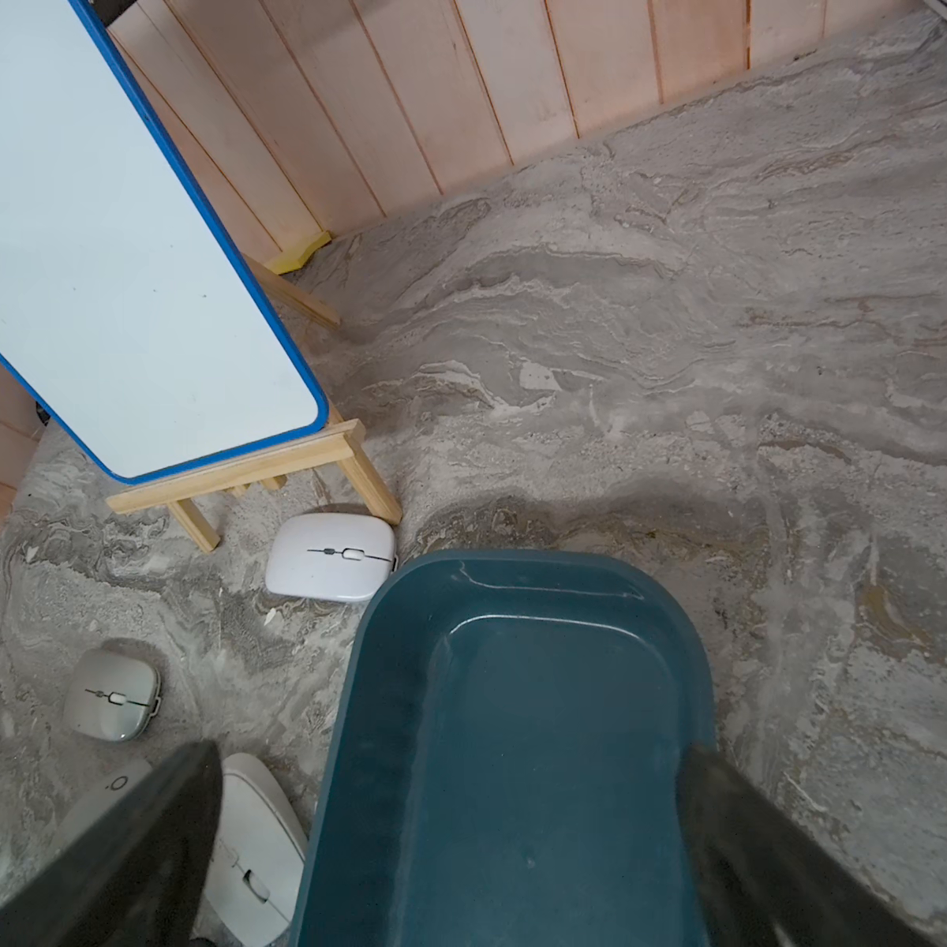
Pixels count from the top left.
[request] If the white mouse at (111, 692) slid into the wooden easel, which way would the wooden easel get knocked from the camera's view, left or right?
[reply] right
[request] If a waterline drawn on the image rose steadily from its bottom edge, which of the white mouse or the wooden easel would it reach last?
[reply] the wooden easel
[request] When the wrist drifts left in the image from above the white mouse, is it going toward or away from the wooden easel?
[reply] away from
